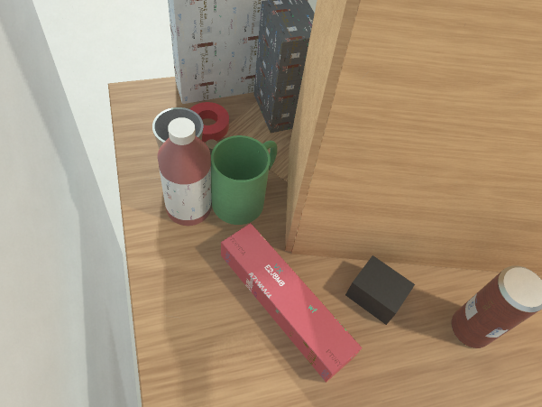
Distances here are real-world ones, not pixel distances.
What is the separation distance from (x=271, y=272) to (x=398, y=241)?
0.165 meters

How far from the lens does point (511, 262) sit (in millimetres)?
651

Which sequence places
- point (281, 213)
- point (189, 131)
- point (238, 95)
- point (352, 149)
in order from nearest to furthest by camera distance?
1. point (352, 149)
2. point (189, 131)
3. point (281, 213)
4. point (238, 95)

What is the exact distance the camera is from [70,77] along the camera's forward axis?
5.366 ft

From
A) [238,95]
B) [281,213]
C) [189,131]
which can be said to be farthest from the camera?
[238,95]

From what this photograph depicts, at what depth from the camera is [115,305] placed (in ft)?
3.313

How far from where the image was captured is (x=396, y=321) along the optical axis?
0.625 metres

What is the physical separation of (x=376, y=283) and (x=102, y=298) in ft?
1.624

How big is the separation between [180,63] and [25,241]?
371mm

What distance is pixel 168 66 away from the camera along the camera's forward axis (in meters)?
1.705

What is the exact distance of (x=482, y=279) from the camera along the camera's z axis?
2.196ft

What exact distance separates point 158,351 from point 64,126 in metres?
0.391

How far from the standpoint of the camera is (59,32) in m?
1.750

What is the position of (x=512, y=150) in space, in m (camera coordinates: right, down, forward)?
(0.229, -0.051, 0.464)

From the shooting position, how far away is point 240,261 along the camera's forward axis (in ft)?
1.992

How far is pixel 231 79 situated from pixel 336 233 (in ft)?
1.068

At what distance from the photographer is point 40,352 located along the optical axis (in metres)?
0.449

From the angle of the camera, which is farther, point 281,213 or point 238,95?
point 238,95

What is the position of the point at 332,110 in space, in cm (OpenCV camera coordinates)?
(5.4, -8.2, 43.2)

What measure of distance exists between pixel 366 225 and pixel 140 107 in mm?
417

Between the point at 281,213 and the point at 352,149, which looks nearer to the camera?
the point at 352,149

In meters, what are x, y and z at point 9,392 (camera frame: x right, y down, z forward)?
(-0.192, 0.139, 0.360)
